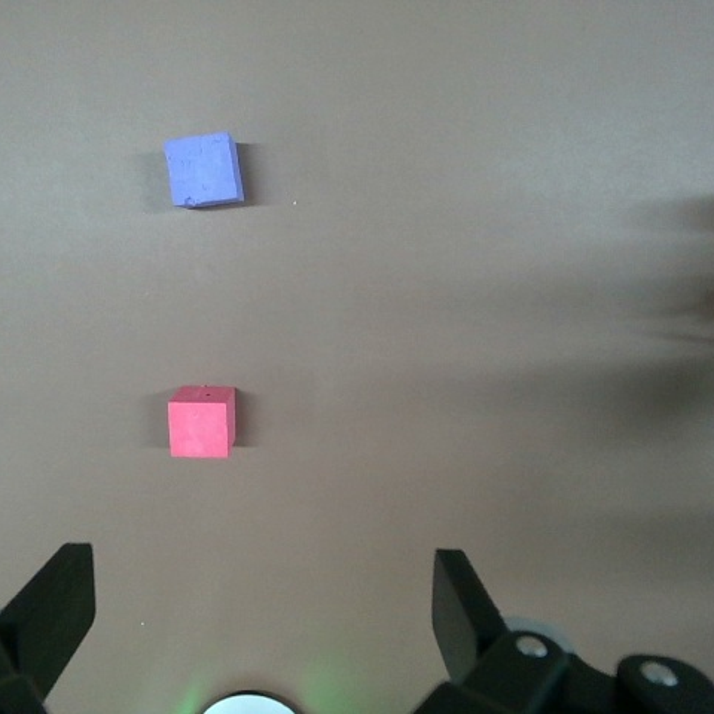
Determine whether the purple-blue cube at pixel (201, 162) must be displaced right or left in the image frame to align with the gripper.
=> right
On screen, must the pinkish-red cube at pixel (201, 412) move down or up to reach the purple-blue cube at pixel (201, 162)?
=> up
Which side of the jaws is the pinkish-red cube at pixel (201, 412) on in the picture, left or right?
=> left
